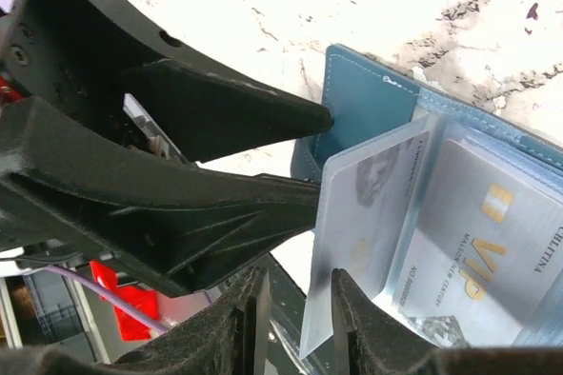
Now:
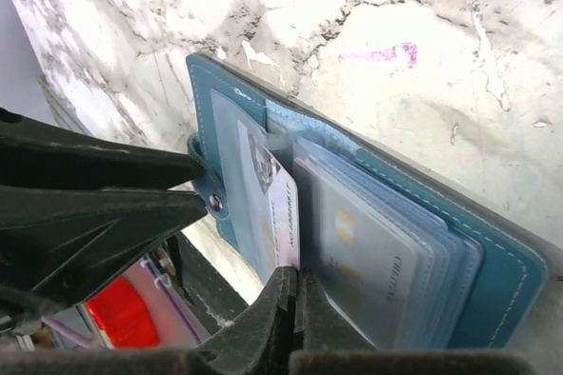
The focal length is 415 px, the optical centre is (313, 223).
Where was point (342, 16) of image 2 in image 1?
[553, 72]
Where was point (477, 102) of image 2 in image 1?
out of view
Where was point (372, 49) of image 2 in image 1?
out of view
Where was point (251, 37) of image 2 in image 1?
[428, 66]
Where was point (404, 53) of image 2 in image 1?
out of view
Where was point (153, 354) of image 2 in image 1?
on the gripper
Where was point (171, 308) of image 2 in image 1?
hidden
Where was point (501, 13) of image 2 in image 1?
out of view
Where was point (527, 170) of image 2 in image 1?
out of view
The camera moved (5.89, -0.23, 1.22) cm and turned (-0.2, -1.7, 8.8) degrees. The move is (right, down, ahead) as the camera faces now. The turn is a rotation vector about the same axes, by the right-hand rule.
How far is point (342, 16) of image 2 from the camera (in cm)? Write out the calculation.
In image 1: (553, 72)
Lens distortion: small
Corrected for the turn = (553, 72) rotated by (0.2, 1.7, -8.8) degrees = (543, 31)
Disparity in x = 543 - 342 = 201 px
Pixels from centre = 543 - 313 = 230 px
Depth = (focal length * move right - pixels from centre * move ahead) / disparity = (415 * 5.89 - 230 * 1.22) / 201 = (2444.35 - 280.6) / 201 = 2163.75 / 201 = 10.8 cm
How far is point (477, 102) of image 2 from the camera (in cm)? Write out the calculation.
In image 1: out of view, so can't triangulate
Depth ≈ 8.8 cm
